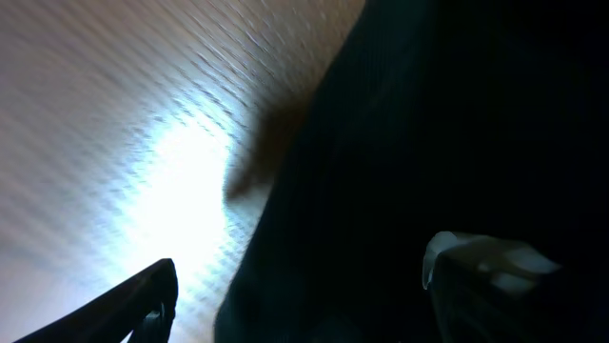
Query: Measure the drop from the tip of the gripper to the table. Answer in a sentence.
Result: I'd estimate 2.9 centimetres.
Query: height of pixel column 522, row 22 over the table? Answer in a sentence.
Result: It's 0.0 centimetres up.
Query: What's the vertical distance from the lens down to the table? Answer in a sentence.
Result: It's 10.7 centimetres up.
